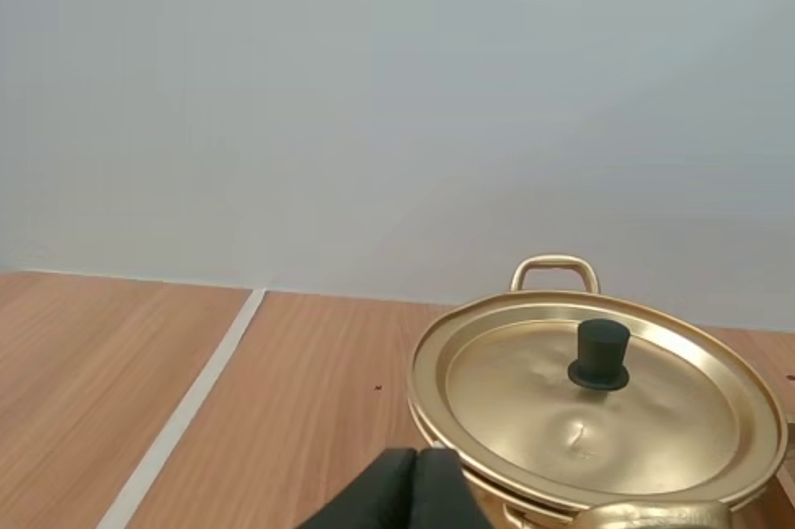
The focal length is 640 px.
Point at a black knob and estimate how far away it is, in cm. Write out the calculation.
Position in the image: (599, 353)
Edges: (599, 319), (599, 389)
Span in the image = 389 − 319 = 70 px
True span ≈ 3.1 cm
Depth = focal length × true span ÷ span in the image = 640 × 3.1 ÷ 70 = 28.3 cm
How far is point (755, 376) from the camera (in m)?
0.305
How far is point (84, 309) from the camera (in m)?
0.440
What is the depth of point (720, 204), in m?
0.460
